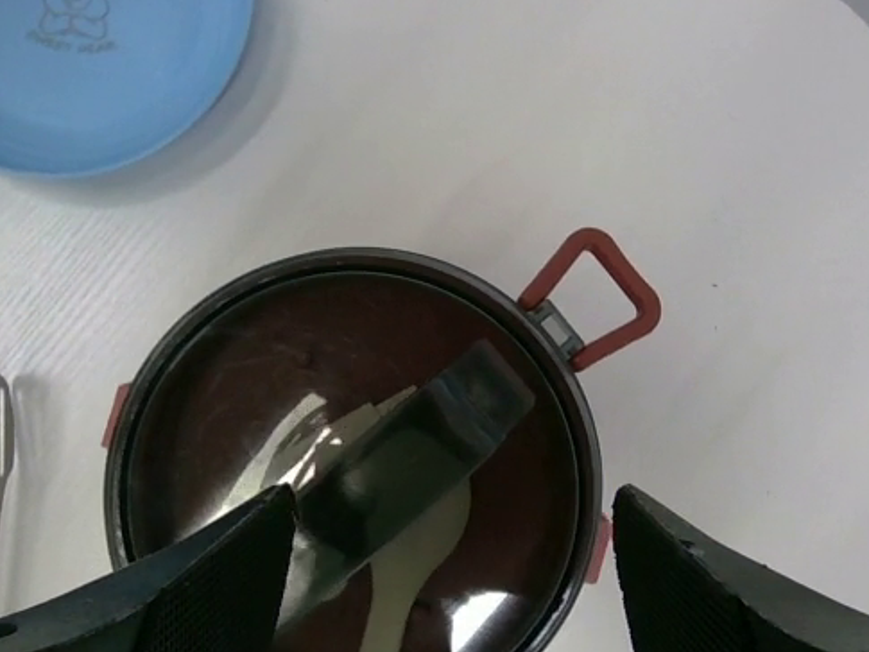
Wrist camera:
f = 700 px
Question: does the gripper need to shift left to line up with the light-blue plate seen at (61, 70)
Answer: yep

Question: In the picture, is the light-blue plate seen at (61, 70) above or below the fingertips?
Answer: above

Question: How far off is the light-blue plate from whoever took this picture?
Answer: around 36.1 cm

